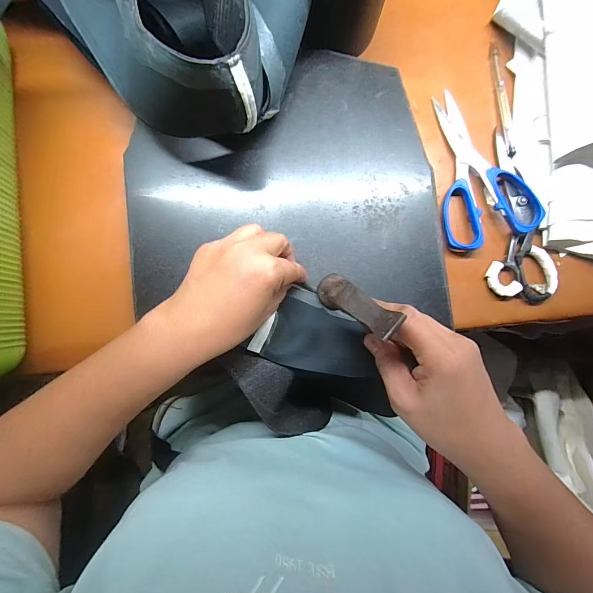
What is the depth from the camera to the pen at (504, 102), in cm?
36.9
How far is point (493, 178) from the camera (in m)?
0.343
